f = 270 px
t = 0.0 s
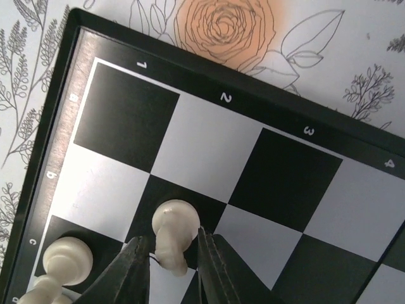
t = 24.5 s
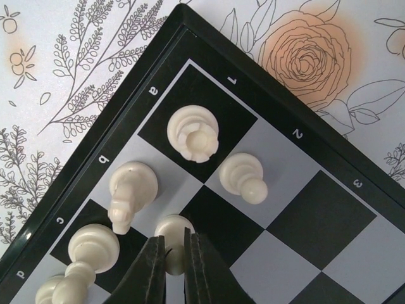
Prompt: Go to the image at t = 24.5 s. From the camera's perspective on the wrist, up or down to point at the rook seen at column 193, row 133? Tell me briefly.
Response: Move up in the image.

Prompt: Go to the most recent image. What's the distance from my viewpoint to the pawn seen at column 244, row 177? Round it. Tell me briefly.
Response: Close to 9cm.

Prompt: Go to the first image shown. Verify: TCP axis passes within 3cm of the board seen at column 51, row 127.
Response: No.

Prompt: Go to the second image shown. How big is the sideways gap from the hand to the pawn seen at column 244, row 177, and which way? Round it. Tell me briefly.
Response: It's 2cm to the right.

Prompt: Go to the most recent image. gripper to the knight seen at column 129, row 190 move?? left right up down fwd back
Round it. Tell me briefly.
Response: Move 1cm to the left, 3cm up and 1cm back.

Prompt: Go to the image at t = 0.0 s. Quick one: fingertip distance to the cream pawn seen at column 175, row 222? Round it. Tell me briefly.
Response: 1cm from the fingertips.

